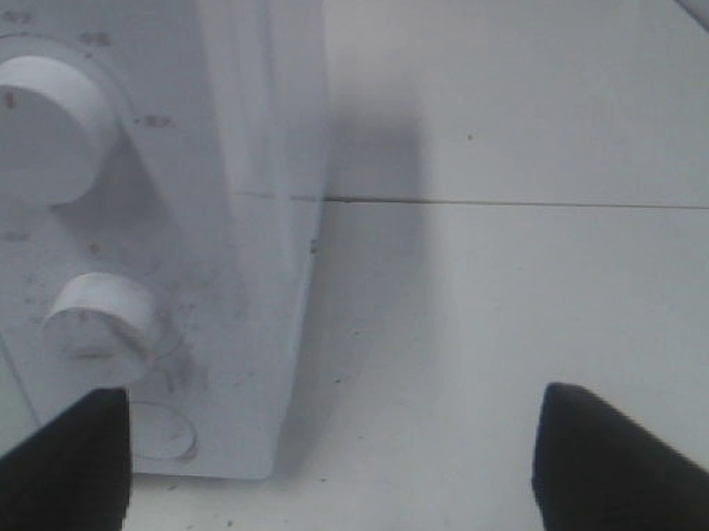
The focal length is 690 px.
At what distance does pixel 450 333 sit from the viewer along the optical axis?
396 mm

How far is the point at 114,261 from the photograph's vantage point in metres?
0.224

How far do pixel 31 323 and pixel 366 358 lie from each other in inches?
7.22

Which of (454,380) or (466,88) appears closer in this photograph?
(454,380)

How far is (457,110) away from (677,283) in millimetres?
268

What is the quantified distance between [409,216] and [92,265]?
0.980 feet

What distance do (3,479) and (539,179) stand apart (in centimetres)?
49.3

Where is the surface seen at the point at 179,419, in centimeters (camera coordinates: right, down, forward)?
(-6.9, 6.0, 27.1)

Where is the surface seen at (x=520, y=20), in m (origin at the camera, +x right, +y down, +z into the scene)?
(0.198, -0.292, 0.831)

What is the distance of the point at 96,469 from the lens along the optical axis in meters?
0.102

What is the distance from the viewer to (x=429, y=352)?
38.3 cm

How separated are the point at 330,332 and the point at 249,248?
0.554 ft

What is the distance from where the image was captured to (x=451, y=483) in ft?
1.034

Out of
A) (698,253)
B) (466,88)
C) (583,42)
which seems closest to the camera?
(698,253)

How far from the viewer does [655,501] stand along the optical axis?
85 millimetres

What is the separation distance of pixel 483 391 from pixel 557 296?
98 mm

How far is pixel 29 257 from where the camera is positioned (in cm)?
22.5

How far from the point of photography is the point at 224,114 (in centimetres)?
19.8

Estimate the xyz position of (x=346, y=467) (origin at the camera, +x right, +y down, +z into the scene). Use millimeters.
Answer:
(-4, 93, 321)

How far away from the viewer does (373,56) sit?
0.740 metres

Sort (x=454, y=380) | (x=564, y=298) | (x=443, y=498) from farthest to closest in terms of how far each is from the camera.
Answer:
(x=564, y=298), (x=454, y=380), (x=443, y=498)

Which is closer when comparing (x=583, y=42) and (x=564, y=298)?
(x=564, y=298)

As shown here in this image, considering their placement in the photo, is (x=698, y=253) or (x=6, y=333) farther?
(x=698, y=253)
